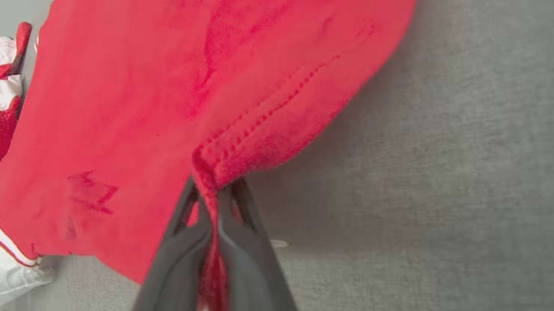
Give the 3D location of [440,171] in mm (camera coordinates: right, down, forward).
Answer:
(50, 4, 126)

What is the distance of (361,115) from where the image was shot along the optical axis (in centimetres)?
14.2

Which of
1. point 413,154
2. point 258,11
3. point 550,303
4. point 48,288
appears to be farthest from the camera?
point 48,288

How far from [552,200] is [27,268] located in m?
0.323

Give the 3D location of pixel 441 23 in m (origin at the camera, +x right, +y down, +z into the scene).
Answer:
(0.055, -0.045, 0.130)

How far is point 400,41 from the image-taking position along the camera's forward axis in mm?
136

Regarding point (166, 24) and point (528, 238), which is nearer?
point (528, 238)

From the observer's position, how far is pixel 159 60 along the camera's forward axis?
0.209m

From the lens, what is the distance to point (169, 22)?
0.213 meters

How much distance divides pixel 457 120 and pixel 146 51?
0.177m

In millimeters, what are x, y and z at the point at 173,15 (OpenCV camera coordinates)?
(-62, -86, 211)

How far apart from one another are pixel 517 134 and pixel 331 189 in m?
0.059

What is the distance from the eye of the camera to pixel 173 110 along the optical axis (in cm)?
19.1

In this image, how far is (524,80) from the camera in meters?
0.117

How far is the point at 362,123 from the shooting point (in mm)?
141

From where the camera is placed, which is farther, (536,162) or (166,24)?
(166,24)

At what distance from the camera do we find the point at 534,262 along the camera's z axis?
0.112m

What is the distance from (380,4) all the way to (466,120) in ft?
0.169

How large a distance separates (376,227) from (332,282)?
0.085 feet

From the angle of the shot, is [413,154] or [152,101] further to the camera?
[152,101]

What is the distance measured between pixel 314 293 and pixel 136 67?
0.168 meters

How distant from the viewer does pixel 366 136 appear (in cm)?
14.0

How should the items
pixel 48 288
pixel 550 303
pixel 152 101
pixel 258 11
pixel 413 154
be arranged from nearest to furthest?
pixel 550 303 < pixel 413 154 < pixel 258 11 < pixel 152 101 < pixel 48 288
